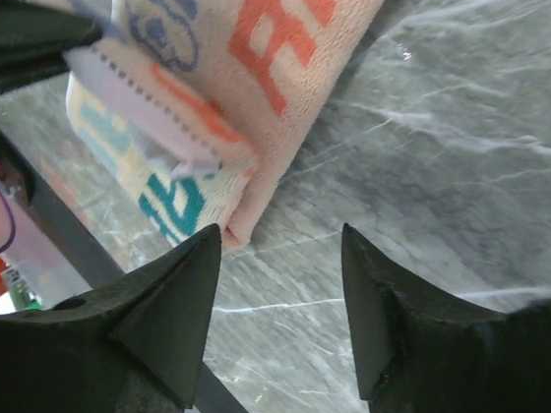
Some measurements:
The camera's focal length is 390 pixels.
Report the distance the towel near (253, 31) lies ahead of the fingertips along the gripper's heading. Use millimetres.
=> Approximately 64mm.
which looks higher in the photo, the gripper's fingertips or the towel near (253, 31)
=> The towel near (253, 31).
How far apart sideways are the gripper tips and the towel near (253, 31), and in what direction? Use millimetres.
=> 11mm to the left.
